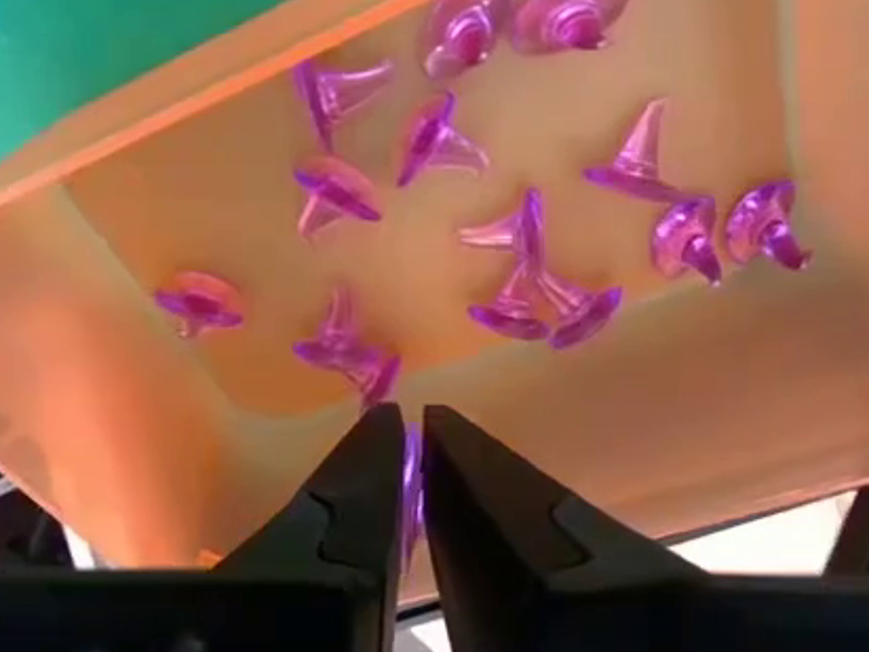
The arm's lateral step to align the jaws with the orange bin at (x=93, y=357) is 78 millimetres left.
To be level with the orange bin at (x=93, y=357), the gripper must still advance 70 millimetres.
